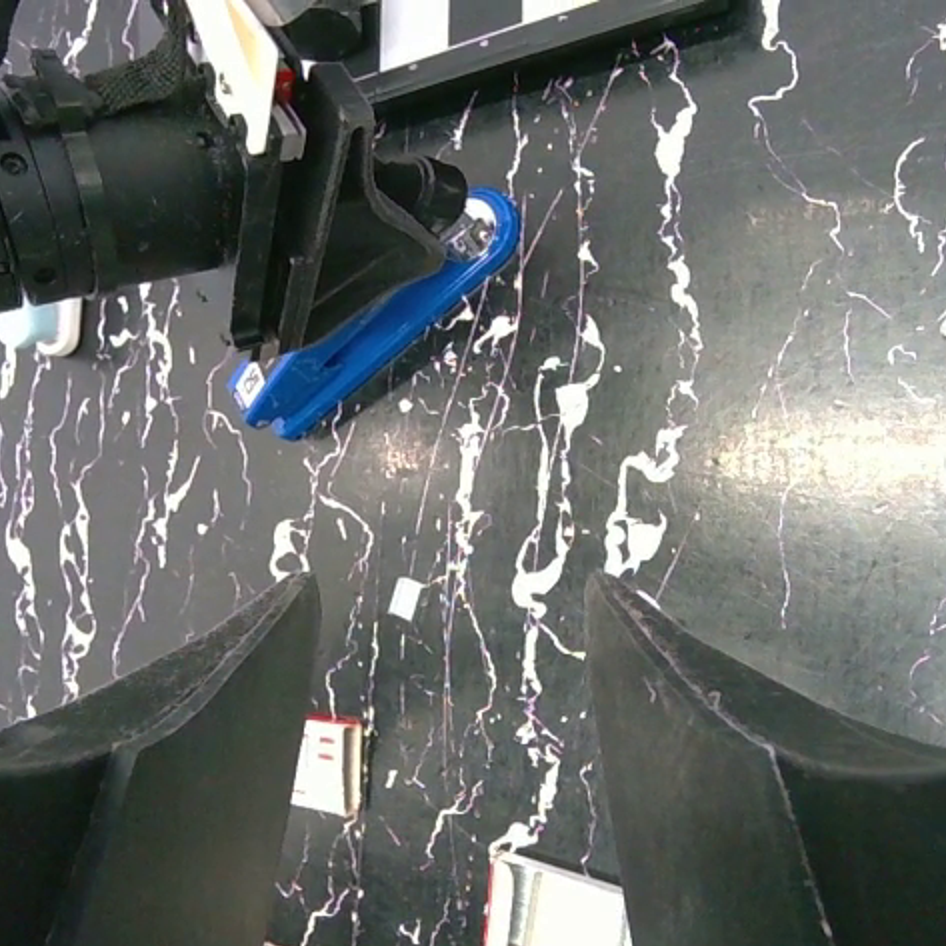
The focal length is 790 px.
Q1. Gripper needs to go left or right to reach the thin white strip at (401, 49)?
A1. For the thin white strip at (401, 49), it's left.

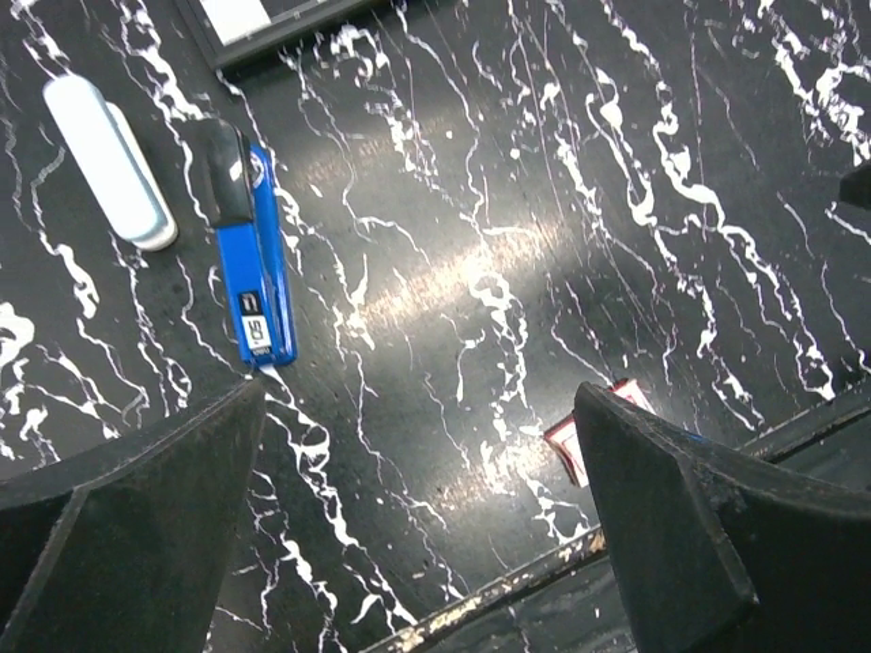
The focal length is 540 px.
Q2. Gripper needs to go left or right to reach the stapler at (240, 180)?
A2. For the stapler at (240, 180), it's left.

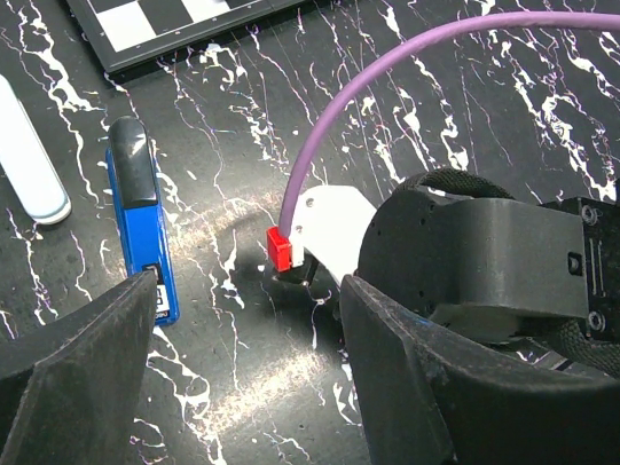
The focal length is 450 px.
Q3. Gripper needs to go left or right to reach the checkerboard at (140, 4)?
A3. For the checkerboard at (140, 4), it's left.

